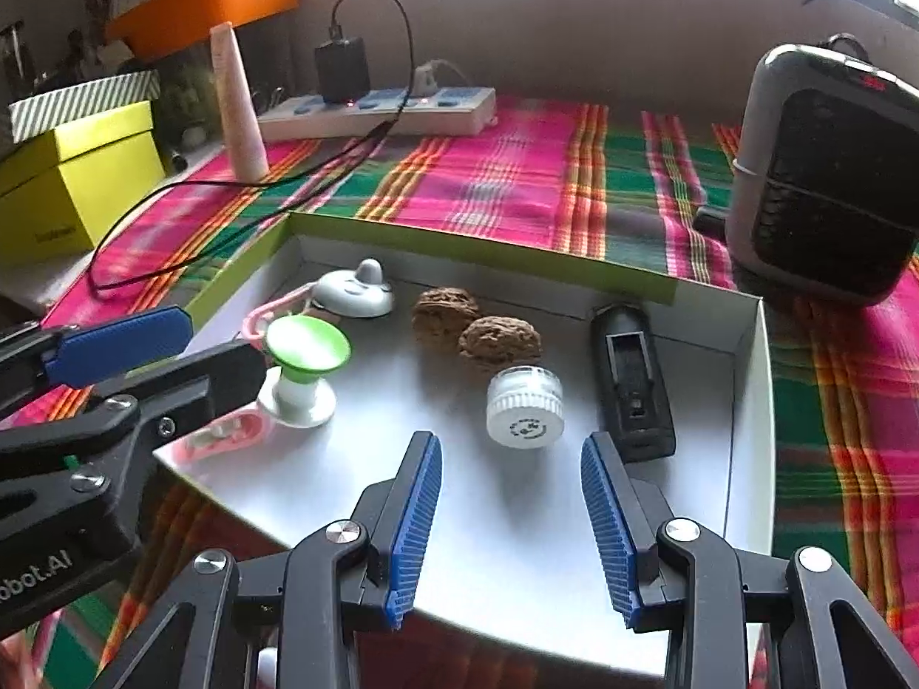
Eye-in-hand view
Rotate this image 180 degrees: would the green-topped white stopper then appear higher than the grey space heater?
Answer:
yes
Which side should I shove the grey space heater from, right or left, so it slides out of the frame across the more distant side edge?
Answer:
right
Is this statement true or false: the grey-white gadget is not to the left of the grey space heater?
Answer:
false
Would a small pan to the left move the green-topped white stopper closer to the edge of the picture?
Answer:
no
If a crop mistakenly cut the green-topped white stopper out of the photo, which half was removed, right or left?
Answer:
left
